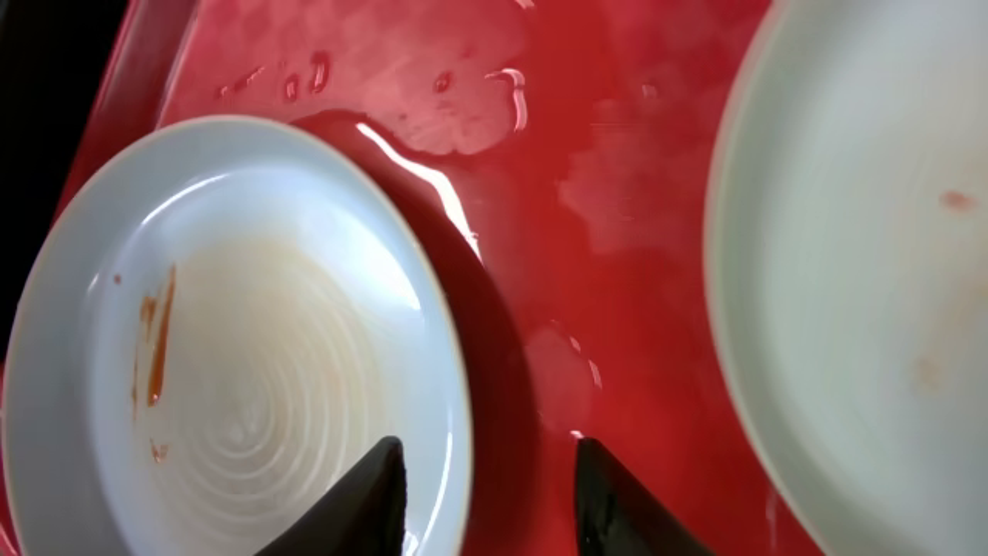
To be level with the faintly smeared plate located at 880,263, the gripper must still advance 3 cm.
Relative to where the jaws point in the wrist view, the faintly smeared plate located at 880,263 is 3 cm up.
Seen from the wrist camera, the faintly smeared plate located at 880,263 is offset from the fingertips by 9 cm right.
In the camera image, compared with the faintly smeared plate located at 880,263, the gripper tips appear lower.
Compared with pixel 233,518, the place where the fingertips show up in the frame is higher.
